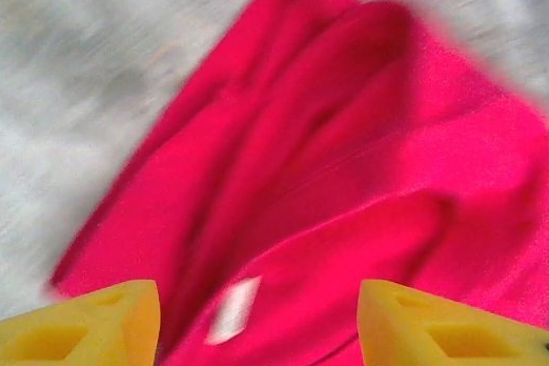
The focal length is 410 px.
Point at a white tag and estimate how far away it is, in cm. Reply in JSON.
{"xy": [234, 310], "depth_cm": 17.2}
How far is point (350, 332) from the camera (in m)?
0.190
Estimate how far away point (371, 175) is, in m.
0.161
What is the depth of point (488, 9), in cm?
23.2
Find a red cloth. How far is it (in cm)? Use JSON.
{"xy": [337, 149], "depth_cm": 17.4}
